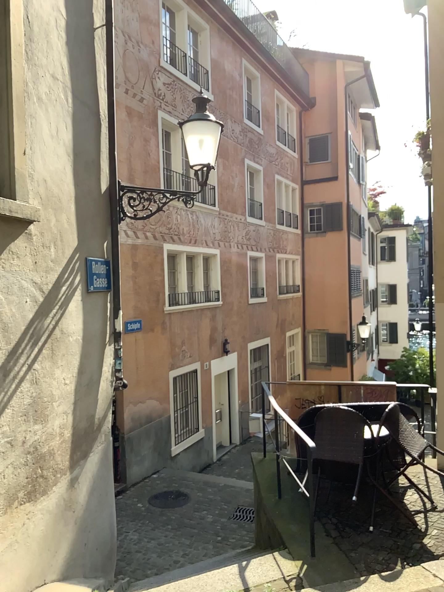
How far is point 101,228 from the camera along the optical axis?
466cm

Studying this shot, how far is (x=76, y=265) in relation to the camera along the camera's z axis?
163 inches

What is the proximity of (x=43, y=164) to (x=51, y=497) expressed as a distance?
2.48 m

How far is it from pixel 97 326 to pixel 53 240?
1093 millimetres

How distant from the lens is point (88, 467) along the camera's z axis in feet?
14.6

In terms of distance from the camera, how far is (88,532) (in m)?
4.56

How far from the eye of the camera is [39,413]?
355 cm

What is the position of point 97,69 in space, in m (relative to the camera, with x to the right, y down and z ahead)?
(-1.19, -2.12, 4.66)

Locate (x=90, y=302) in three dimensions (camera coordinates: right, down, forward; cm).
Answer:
(-119, 8, 441)

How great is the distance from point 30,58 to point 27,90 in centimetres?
26

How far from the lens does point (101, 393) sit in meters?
4.70

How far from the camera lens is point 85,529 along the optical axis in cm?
449

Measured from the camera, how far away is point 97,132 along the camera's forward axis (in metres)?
4.61

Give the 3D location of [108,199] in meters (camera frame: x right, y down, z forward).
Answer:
(-1.11, -0.93, 4.78)

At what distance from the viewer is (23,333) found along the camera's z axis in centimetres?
334
